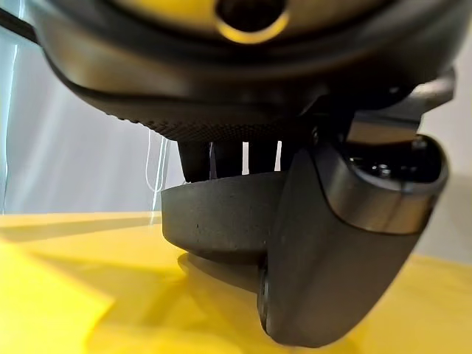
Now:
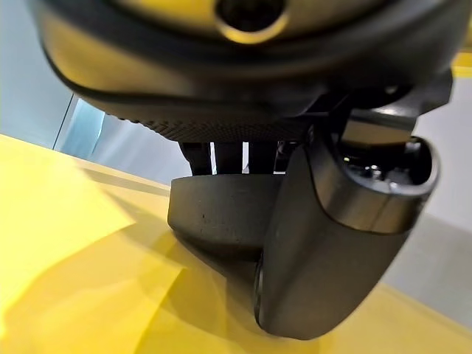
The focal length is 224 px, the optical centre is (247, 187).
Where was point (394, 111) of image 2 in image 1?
moved
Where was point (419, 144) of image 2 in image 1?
on the gripper
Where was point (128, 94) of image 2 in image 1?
on the gripper
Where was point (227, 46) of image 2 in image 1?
on the gripper
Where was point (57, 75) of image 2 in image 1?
on the gripper
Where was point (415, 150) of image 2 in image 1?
on the gripper
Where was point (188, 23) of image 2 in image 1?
on the gripper
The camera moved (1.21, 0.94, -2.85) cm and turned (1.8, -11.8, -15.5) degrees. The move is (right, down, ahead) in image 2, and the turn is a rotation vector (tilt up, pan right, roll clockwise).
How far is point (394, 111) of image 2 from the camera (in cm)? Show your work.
Same point in image 1: it moved, so can't triangulate
Depth ≈ 5.4 cm
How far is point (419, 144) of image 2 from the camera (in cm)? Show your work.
Same point in image 1: it moves with the camera, so can't triangulate
Depth ≈ 5.8 cm
